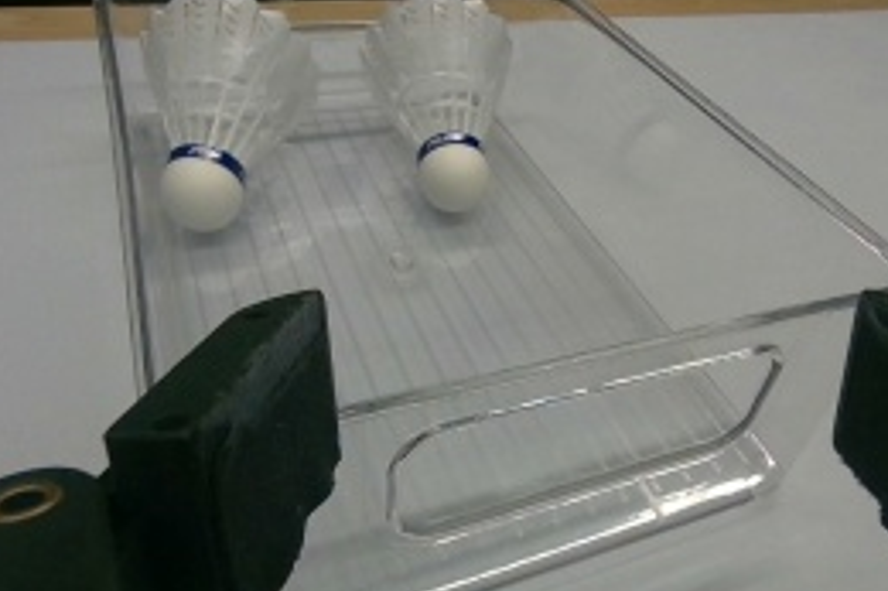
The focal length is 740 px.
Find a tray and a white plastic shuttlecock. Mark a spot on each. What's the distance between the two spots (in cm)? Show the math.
Tray: pixel (582, 329), depth ≈ 25.2 cm
White plastic shuttlecock: pixel (227, 56), depth ≈ 25.5 cm
Gap in the image plane ≈ 15.5 cm
Depth gap = 25.5 - 25.2 = 0.3 cm
Straight-line distance = sqrt(gap in the image plane^2 + depth gap^2) = sqrt(15.5^2 + 0.3^2) = 15.5 cm
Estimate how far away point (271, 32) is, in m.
0.264
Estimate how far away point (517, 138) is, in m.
0.347
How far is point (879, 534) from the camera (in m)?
0.209
